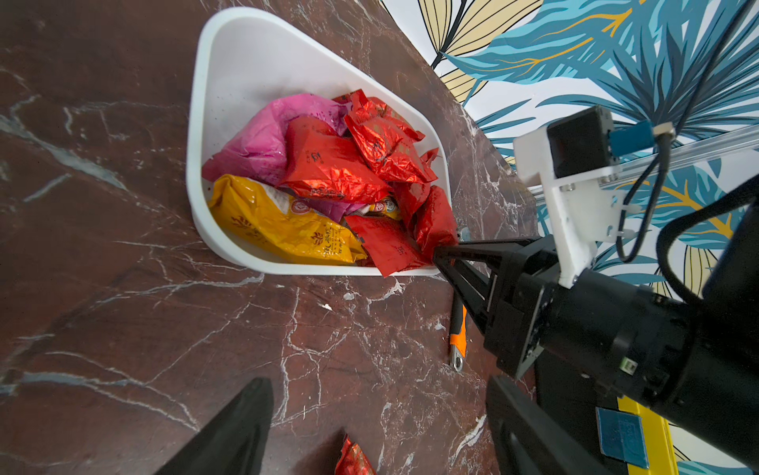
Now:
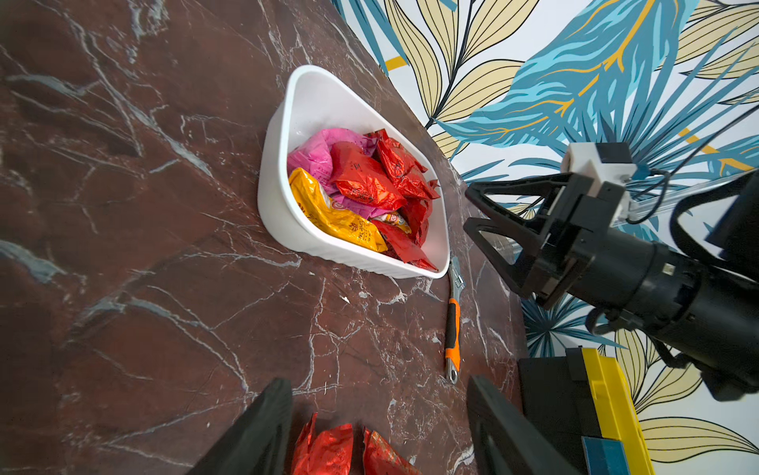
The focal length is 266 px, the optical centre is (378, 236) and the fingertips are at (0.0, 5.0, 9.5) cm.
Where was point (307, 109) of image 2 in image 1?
[254, 71]
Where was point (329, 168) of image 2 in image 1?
[281, 160]
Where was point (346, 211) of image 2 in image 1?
[309, 216]
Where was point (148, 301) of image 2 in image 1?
[49, 372]
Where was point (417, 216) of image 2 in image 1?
[407, 205]
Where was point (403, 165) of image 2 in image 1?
[383, 144]
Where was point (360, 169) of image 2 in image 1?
[320, 161]
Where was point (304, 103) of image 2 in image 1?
[246, 64]
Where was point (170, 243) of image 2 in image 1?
[73, 291]
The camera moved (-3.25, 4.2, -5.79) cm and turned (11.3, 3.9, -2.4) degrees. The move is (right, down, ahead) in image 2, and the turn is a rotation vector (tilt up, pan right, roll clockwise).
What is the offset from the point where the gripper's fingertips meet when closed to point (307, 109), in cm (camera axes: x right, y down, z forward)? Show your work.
Same point in image 1: (254, 71)
Lens distortion: small
Corrected for the turn = (254, 71) rotated by (-11.3, -3.9, 2.4) degrees = (250, 128)
Disparity in x = 250 − 307 = -57 px
Pixels from centre = 250 − 378 = -128 px
Depth = (focal length × move right − pixels from centre × move ahead) ÷ disparity = (266 × (-3.25) − (-128) × (-5.79)) ÷ (-57) = (-864.5 − 741.12) ÷ (-57) = -1605.62 ÷ (-57) = 28.2 cm
Right of the camera ≈ -7.5 cm
Down from the camera ≈ -12.5 cm
Offset = (right, down, depth) − fingertips = (-7.5, -12.5, 28.2) − (0.0, 5.0, 9.5) = (-7.5, -17.5, 18.7) cm
If I closed now, would that point be between the fingertips? no
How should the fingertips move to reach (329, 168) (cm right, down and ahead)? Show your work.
Same point in image 1: (281, 160)
Lens distortion: small
Corrected for the turn = (281, 160) rotated by (-11.3, -3.9, 2.4) degrees = (266, 209)
Disparity in x = 266 − 329 = -63 px
Pixels from centre = 266 − 378 = -112 px
Depth = (focal length × move right − pixels from centre × move ahead) ÷ disparity = (266 × (-3.25) − (-112) × (-5.79)) ÷ (-63) = (-864.5 − 648.48) ÷ (-63) = -1512.98 ÷ (-63) = 24.0 cm
Right of the camera ≈ -4.4 cm
Down from the camera ≈ -5.8 cm
Offset = (right, down, depth) − fingertips = (-4.4, -5.8, 24.0) − (0.0, 5.0, 9.5) = (-4.4, -10.8, 14.5) cm
If I closed now, would that point be between the fingertips? no
